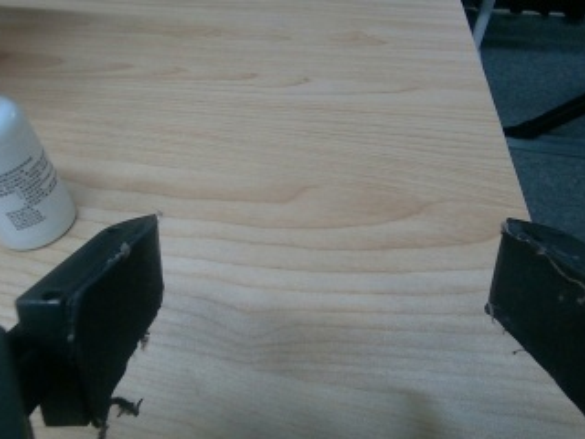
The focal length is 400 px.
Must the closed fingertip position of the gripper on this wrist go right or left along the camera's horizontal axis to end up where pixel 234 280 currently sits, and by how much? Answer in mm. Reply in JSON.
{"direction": "left", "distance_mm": 28}

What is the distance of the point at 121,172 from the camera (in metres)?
0.185

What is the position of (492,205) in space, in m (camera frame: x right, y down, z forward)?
(0.086, -0.006, 0.171)

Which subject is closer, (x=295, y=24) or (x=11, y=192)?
(x=11, y=192)

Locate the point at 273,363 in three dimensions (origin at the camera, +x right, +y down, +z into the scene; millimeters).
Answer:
(-6, 44, 122)

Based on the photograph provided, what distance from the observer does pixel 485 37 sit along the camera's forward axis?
62.19 inches

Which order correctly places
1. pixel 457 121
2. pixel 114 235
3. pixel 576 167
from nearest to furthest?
pixel 114 235, pixel 457 121, pixel 576 167

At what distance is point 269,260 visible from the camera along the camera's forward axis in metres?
0.150

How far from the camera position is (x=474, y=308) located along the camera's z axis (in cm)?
13.6

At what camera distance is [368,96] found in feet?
0.765

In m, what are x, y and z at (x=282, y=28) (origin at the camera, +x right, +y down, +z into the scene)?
(-0.008, -0.145, 0.301)

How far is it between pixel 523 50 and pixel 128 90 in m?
1.697

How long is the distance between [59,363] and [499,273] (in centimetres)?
8.6

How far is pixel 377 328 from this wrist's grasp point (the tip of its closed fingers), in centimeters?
4.0

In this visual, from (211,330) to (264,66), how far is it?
187 millimetres

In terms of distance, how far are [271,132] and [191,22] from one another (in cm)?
16.3

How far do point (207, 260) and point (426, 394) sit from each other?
86 millimetres

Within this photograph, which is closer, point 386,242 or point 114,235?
point 114,235

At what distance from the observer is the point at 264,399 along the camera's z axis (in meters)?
0.114

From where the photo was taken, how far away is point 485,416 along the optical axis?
112 millimetres

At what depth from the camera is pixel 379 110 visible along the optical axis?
22.2cm

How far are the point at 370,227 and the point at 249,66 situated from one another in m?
0.153

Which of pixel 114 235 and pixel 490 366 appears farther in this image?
pixel 490 366

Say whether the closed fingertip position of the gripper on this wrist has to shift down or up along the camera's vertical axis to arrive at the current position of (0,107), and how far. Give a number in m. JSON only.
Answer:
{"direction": "up", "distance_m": 0.042}

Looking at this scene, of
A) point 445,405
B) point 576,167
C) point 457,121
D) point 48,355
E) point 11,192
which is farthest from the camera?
point 576,167

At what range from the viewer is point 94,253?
0.240 ft

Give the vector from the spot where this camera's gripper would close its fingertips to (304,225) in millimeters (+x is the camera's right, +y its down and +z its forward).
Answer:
(-2, -4, 50)
